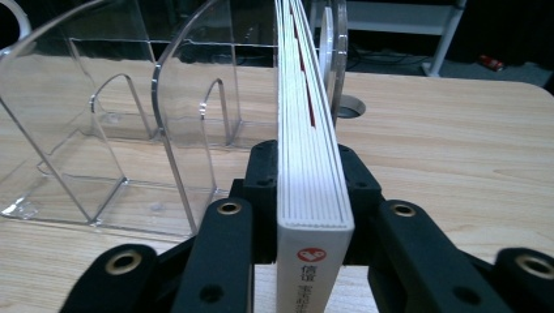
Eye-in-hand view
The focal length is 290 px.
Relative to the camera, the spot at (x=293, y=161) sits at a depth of 3 in.
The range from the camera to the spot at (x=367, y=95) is 14 in.
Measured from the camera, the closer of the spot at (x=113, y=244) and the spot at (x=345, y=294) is the spot at (x=345, y=294).
